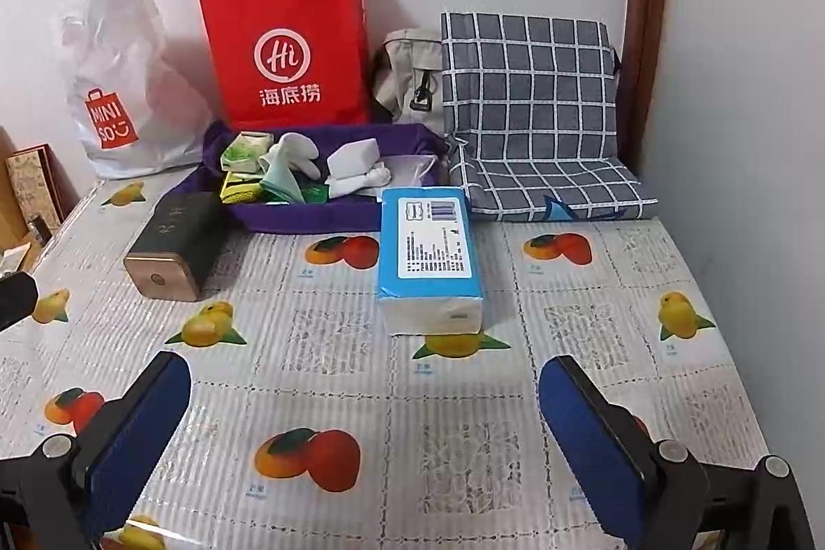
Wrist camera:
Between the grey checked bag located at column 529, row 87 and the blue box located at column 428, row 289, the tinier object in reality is the blue box.
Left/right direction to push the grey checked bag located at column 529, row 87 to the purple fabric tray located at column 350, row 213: left.
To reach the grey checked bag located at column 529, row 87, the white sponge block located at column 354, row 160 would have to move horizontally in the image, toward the right.
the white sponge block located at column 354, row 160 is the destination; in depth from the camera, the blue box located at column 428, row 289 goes farther
